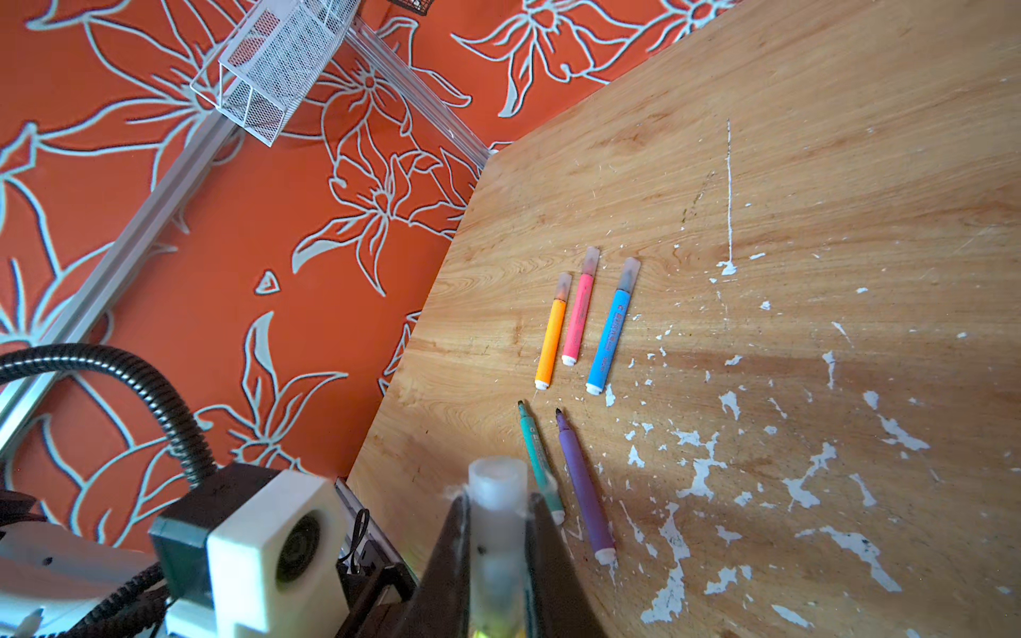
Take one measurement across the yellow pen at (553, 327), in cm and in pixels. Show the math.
True size ≈ 13.9 cm
Opposite edges: (541, 389), (565, 272)
Apparent size = √((565 − 541)² + (389 − 272)²) = 119 px
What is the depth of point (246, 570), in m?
0.10
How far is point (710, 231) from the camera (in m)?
0.32
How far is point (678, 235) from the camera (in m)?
0.35
